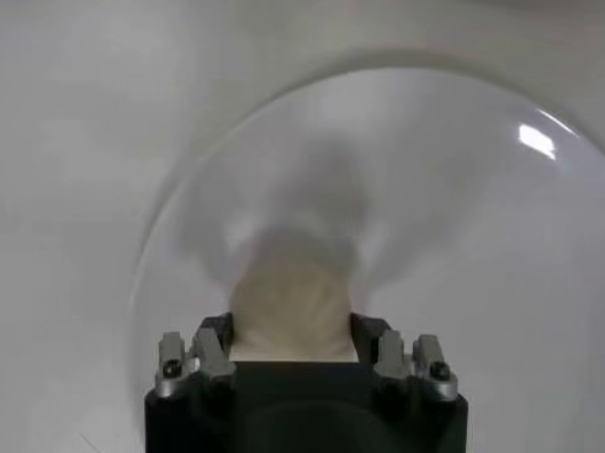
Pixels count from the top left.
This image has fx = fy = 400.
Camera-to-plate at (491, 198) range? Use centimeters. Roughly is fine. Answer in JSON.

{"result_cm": 26}

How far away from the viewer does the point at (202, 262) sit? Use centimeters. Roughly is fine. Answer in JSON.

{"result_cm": 24}

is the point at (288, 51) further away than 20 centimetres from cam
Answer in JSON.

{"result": true}

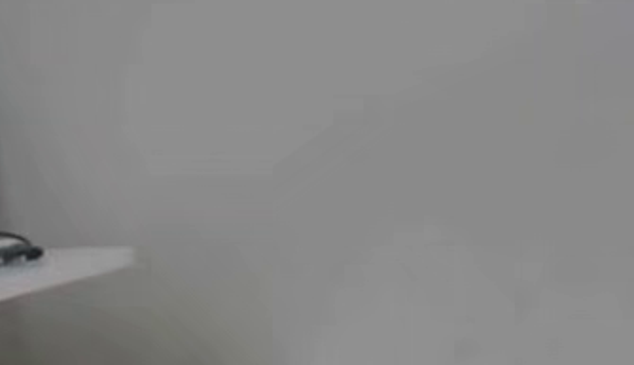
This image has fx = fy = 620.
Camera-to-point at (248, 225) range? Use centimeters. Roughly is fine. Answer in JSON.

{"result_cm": 75}

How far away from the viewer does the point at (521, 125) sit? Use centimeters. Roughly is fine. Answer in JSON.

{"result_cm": 65}

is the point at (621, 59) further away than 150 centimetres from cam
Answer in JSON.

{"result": false}

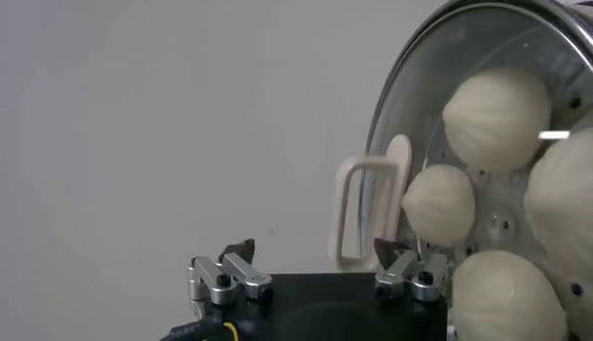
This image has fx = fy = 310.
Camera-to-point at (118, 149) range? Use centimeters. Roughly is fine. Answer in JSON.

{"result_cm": 49}

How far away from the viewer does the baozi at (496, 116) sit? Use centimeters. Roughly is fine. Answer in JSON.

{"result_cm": 20}

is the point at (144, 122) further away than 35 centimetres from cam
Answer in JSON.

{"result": true}

